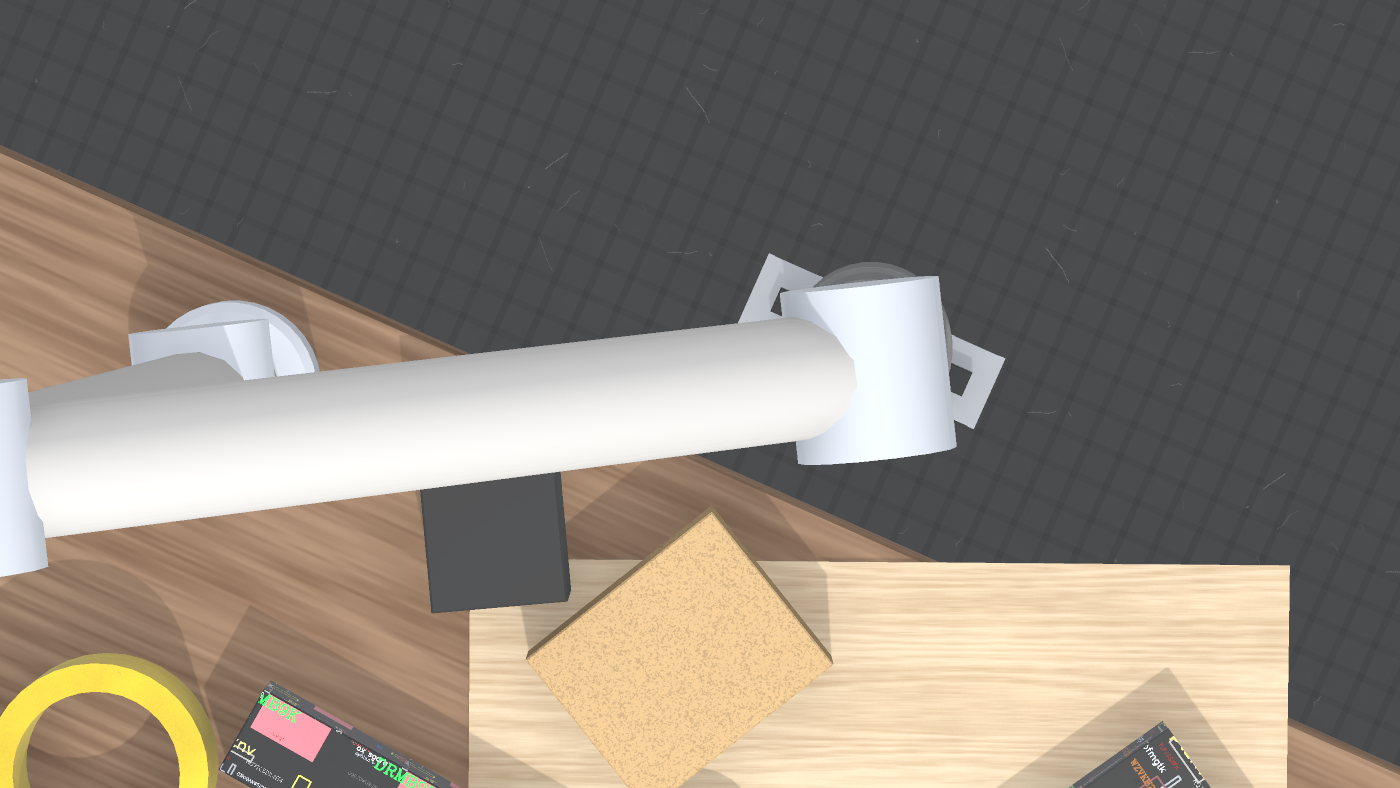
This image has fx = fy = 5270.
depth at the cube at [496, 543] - 7.8 ft.
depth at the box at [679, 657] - 7.8 ft.
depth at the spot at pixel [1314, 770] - 8.0 ft.
